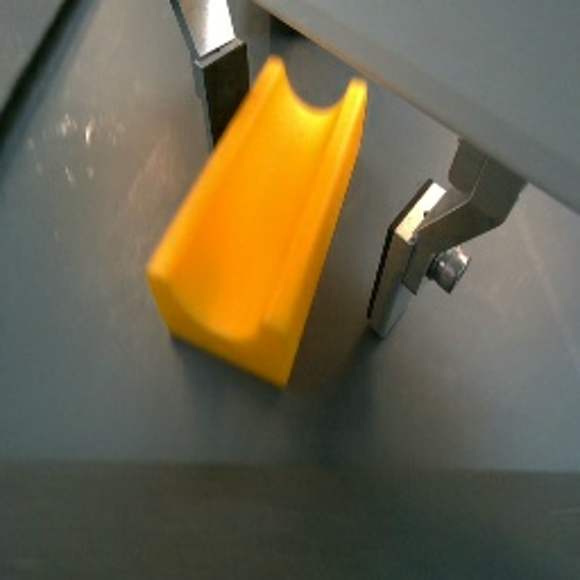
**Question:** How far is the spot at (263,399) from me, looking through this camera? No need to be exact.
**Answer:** 119mm

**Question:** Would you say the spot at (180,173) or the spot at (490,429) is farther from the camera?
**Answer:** the spot at (180,173)

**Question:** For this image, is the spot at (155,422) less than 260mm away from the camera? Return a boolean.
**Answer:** true

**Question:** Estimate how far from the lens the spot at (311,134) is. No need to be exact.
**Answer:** 158mm

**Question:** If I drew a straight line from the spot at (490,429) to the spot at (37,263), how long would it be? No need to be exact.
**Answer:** 179mm

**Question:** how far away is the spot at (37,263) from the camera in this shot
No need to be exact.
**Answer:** 147mm

